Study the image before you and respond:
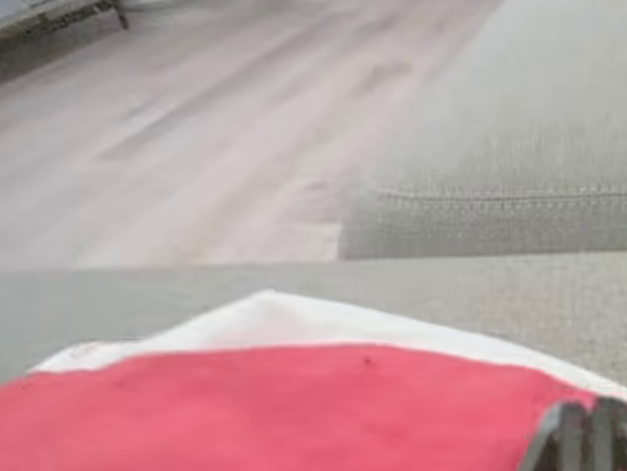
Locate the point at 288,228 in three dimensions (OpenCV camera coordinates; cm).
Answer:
(-3.5, -0.9, 132.8)

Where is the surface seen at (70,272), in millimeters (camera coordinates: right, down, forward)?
(-107, 20, 415)

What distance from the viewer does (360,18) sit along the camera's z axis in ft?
8.521

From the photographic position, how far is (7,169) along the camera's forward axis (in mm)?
1940

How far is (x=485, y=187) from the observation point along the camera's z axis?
48.1 centimetres

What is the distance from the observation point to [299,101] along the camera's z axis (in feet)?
6.374

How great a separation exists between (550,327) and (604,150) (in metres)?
0.241

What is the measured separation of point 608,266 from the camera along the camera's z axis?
29.2 centimetres

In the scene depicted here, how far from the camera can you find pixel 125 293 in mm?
372

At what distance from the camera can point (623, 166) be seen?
44.4cm

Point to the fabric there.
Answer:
(431, 459)

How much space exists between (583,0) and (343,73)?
1389 millimetres

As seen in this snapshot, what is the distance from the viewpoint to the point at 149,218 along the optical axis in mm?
1512
